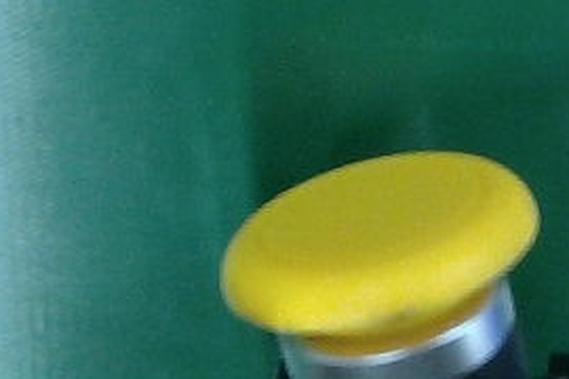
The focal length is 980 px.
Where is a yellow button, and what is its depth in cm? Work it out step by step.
Position in the image: (374, 253)
Edges: (229, 303), (535, 201)
Size in the image = √((535 − 229)² + (303 − 201)²) = 323 px
True size ≈ 4.3 cm
Distance from the camera = focal length × true size / size in the image = 980 × 4.3 / 323 = 13.0 cm
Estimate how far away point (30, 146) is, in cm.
15.1
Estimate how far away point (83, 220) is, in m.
0.15
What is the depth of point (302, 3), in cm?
15.0
